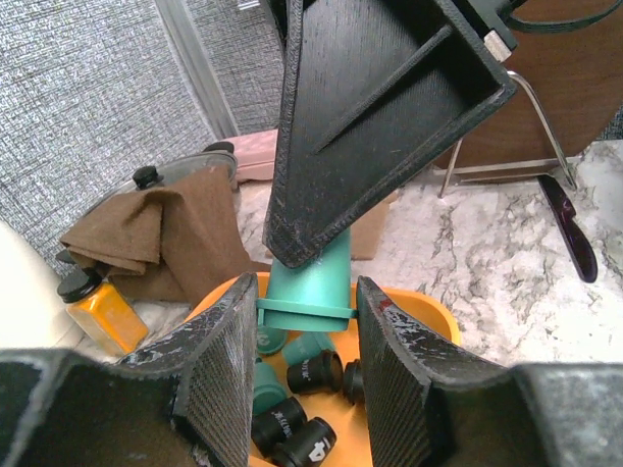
What's the camera's distance to the brown cloth at pixel (163, 229)? Roughly is fine.
I'd estimate 45 cm.
How far from the teal coffee capsule at pixel (312, 286) is the brown cloth at pixel (163, 229)? Roughly is fine.
It comes to 37 cm.
Give me the direct distance from point (394, 318) to the small amber bottle at pixel (101, 314). Roughly is fine.
Approximately 41 cm.
The teal coffee capsule at pixel (312, 286) is it farther from camera than the small amber bottle at pixel (101, 314)?
no
What distance is there between point (460, 123) and point (258, 352)? Roughly is fine.
About 33 cm, straight-line.
